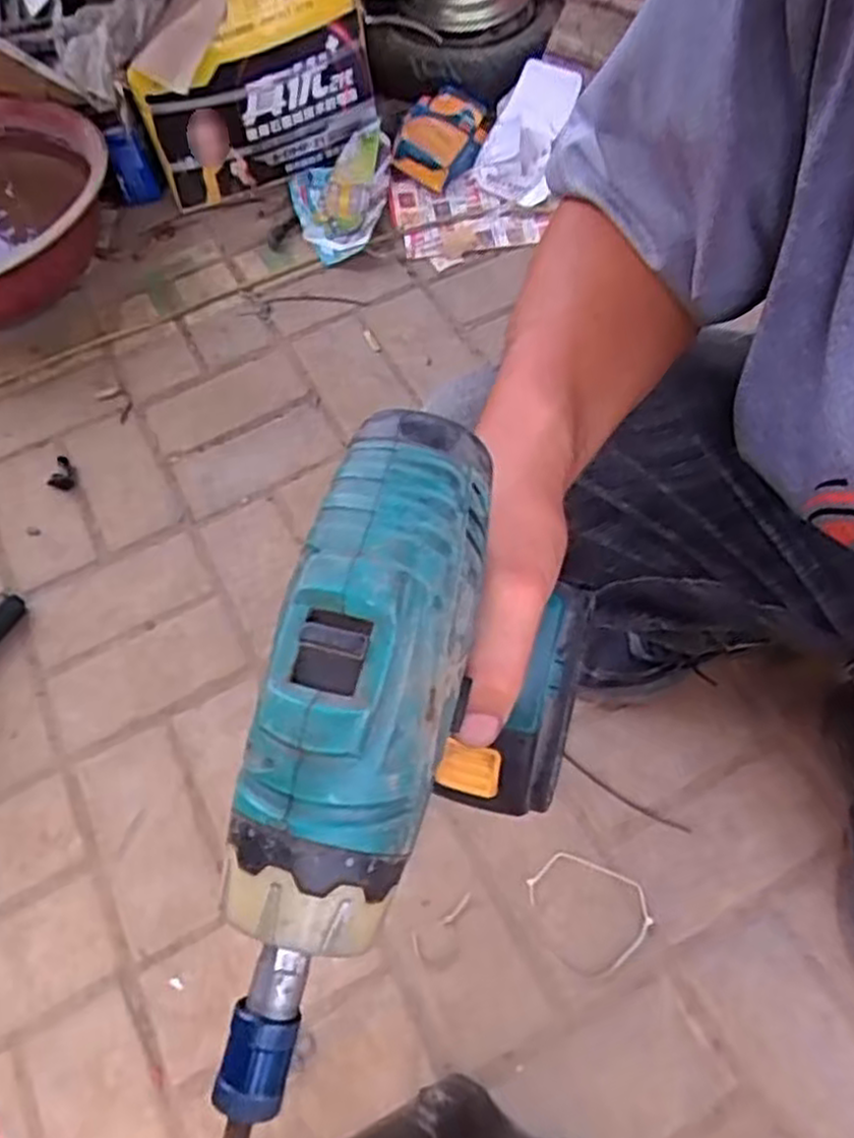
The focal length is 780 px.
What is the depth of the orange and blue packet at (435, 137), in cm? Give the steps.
Opposite edges: (462, 95), (417, 184)
Actual span ≈ 14.5 cm
Apparent span = sqrt((462 - 417)^2 + (184 - 95)^2) = 100 px
Distance from the camera = focal length * actual span / apparent span = 780 * 14.5 / 100 = 113.1 cm
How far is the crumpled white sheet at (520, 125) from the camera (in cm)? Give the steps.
Opposite edges: (548, 61), (504, 202)
Actual span ≈ 20.9 cm
Apparent span = sqrt((548 - 504)^2 + (202 - 61)^2) = 148 px
Distance from the camera = focal length * actual span / apparent span = 780 * 20.9 / 148 = 110.1 cm
